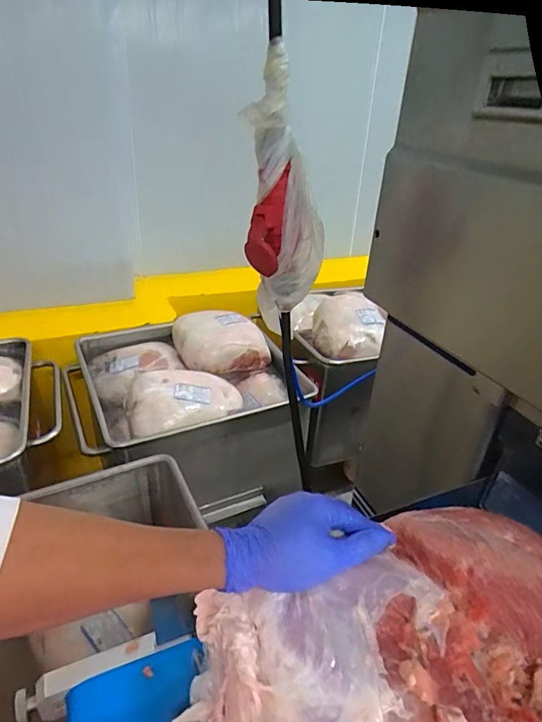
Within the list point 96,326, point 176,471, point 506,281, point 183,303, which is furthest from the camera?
point 183,303

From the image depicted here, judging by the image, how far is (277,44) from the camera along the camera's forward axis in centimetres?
55.0

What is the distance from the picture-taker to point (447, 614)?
1.245 ft

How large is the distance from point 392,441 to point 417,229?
0.536m

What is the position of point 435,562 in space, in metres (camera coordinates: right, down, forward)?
(0.156, 0.191, 0.445)

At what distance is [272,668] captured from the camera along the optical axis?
1.179 feet

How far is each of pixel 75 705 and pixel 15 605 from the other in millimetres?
258

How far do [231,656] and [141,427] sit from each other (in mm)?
957

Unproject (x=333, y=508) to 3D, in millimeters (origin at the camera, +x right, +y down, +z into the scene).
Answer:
(58, 137, 434)

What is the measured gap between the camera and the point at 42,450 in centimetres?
137.2

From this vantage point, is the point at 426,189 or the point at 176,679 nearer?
the point at 176,679

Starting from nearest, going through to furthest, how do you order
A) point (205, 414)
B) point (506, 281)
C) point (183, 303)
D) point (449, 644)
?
1. point (449, 644)
2. point (506, 281)
3. point (205, 414)
4. point (183, 303)

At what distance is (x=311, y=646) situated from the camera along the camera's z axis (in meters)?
0.364

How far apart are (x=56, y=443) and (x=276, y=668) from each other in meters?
1.213

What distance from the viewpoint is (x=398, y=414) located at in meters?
1.033

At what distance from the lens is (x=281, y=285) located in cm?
66.4

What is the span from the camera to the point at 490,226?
2.406 ft

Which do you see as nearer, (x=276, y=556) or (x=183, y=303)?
(x=276, y=556)

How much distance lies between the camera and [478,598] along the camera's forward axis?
419mm

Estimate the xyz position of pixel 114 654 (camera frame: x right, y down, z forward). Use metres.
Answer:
(-0.177, 0.331, 0.529)

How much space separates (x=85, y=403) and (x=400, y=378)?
110.1 cm

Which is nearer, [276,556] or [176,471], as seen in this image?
[276,556]
